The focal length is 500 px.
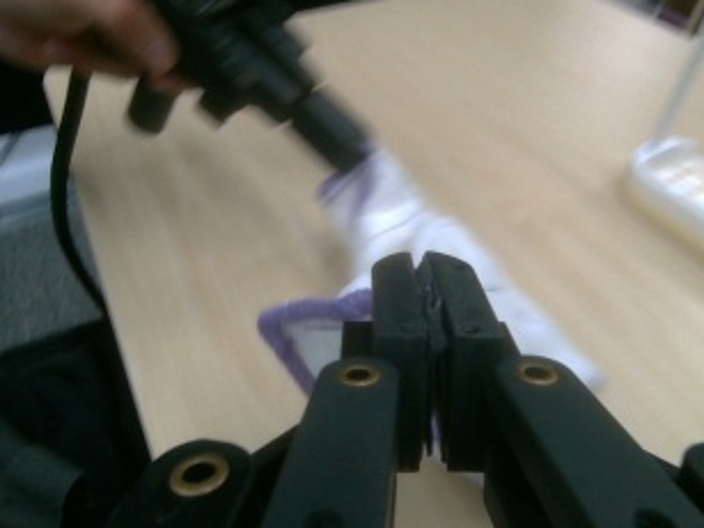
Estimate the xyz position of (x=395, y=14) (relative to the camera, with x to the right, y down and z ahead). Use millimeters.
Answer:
(47, -268, 531)

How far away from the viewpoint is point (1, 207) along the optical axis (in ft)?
3.99

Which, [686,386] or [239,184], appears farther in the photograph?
[239,184]

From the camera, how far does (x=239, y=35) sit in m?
0.25

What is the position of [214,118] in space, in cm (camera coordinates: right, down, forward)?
(-6.8, -7.2, 24.8)

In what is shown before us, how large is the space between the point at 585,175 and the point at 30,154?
1.36 metres

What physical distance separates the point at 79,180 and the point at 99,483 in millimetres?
195

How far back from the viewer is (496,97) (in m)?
0.42

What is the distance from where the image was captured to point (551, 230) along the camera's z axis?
318 millimetres

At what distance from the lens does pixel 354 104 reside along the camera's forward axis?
41.1 cm

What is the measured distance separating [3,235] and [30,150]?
0.25 meters

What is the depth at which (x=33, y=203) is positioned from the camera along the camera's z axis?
48.73 inches

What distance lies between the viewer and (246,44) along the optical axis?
0.806ft

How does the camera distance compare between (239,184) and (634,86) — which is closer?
(239,184)

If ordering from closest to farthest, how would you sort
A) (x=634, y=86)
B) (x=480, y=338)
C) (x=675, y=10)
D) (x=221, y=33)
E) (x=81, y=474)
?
(x=480, y=338) < (x=221, y=33) < (x=81, y=474) < (x=634, y=86) < (x=675, y=10)

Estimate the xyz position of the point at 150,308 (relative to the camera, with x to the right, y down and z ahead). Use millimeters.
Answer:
(-108, 24, 273)

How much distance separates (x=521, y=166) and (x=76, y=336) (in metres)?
0.39

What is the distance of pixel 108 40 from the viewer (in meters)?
0.24

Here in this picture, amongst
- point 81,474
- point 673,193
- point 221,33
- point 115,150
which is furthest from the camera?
point 115,150

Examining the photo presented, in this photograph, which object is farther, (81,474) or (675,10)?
(675,10)

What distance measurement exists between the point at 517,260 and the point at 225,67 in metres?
0.20

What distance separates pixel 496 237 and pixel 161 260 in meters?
0.20

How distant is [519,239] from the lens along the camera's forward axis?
1.024ft
